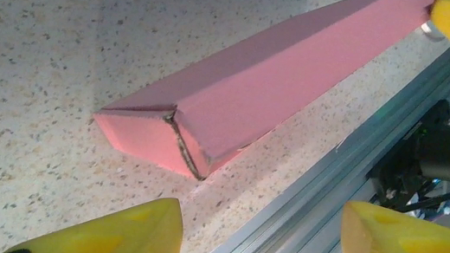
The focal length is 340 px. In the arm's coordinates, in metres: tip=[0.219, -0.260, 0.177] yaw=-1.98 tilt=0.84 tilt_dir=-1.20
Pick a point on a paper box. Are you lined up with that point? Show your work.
Paper box: at (189, 120)
Spot straight below the gripper: (109, 160)
Offset right in the image: about -0.004 m
Offset up in the image: about 0.027 m
Image right, in the arm's axes = (cos(yaw), sin(yaw)) = (cos(-1.98), sin(-1.98)) = (-0.398, -0.917)
Image up, in the arm's axes = (-sin(yaw), cos(yaw)) = (0.917, -0.398)
Move = offset right * image right + offset up * image up = -0.004 * (-0.398, -0.917) + 0.027 * (0.917, -0.398) = (0.026, -0.007) m
New position = tip + move = (0.219, -0.260) + (0.026, -0.007) = (0.245, -0.267) m
Length of the move = sqrt(0.026^2 + (-0.007)^2) = 0.027 m
Lined up (within 0.02 m)? 0.027 >= 0.02, so no
